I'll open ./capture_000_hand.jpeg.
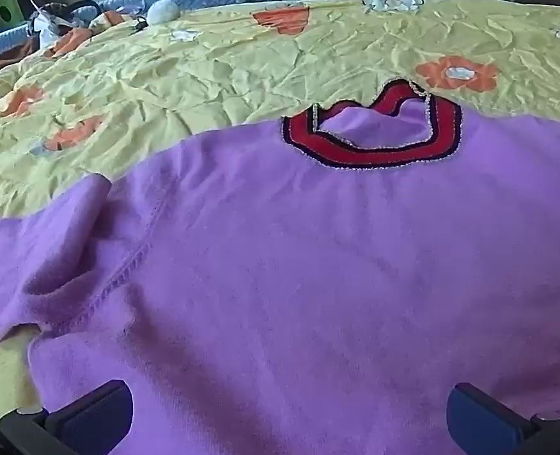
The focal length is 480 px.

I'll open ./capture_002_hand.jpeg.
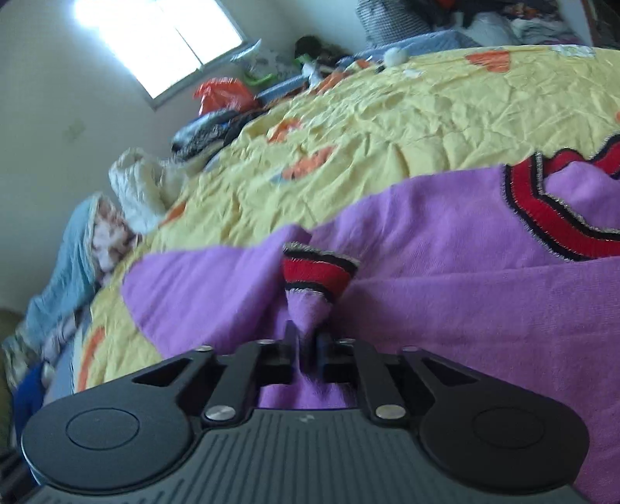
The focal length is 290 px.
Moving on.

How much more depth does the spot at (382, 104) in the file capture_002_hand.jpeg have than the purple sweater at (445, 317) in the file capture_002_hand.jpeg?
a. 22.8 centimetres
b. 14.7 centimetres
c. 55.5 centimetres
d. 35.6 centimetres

a

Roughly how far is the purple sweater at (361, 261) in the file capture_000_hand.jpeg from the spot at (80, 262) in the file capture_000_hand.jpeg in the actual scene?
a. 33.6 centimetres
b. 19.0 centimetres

b

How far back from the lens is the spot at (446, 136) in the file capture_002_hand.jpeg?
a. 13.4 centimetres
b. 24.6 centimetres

b

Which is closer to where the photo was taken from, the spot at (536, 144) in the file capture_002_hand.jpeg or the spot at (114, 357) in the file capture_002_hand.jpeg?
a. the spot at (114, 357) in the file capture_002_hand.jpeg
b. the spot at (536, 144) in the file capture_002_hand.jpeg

b

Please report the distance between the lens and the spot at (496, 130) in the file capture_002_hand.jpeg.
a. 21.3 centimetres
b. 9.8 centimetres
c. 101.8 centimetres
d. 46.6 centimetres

a

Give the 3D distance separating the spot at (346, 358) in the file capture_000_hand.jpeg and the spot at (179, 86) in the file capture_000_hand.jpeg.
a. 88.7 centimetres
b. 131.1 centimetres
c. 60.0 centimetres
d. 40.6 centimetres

d

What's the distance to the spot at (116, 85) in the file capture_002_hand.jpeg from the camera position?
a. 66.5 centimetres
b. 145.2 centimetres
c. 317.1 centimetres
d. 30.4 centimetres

b

